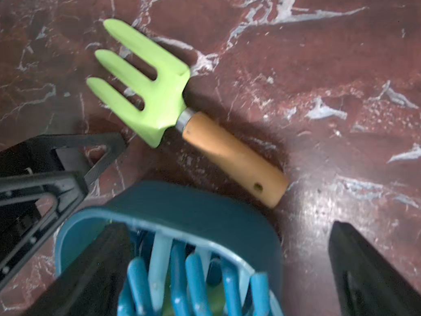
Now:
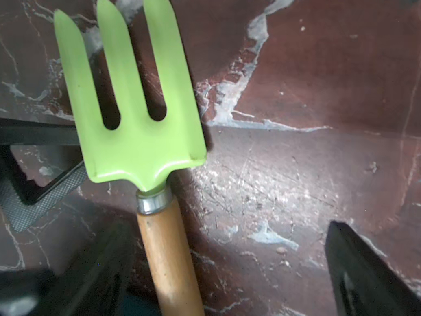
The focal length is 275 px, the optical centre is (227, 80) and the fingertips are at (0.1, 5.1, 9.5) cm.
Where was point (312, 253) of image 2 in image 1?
[358, 119]
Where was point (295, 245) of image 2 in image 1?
[344, 115]
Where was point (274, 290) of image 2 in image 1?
[327, 162]
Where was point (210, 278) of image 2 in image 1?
[275, 161]
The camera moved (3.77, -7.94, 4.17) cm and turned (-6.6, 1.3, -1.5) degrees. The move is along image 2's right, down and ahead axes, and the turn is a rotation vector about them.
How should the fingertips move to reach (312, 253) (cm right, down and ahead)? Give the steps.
Match in image 1: (358, 119)
Lens distortion: small
With the camera's turn undone = (358, 119) rotated by (6.6, -1.3, 1.5) degrees = (349, 90)
Parallax in y = 90 - 253 = -163 px
Pixels from centre = 90 - 80 = 10 px
Depth = (focal length × move down - pixels from centre × move ahead) / parallax = (275 × (-7.94) - 10 × 4.17) / (-163) = (-2183.5 - 41.7) / (-163) = -2225.2 / (-163) = 13.7 cm
Right of the camera ≈ 4.2 cm
Down from the camera ≈ 8.1 cm
Offset = (right, down, depth) - fingertips = (4.2, 8.1, 13.7) - (0.1, 5.1, 9.5) = (4.1, 3.0, 4.2) cm
If I closed now, would that point be between the fingertips? no
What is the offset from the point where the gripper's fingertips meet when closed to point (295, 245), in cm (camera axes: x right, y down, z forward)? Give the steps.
Match in image 1: (344, 115)
Lens distortion: small
With the camera's turn undone = (344, 115) rotated by (6.6, -1.3, 1.5) degrees = (335, 86)
Parallax in y = 86 - 245 = -159 px
Pixels from centre = 86 - 80 = 6 px
Depth = (focal length × move down - pixels from centre × move ahead) / parallax = (275 × (-7.94) - 6 × 4.17) / (-159) = (-2183.5 - 25.02) / (-159) = -2208.52 / (-159) = 13.9 cm
Right of the camera ≈ 3.5 cm
Down from the camera ≈ 7.9 cm
Offset = (right, down, depth) - fingertips = (3.5, 7.9, 13.9) - (0.1, 5.1, 9.5) = (3.4, 2.8, 4.4) cm
If I closed now, would that point be between the fingertips? no
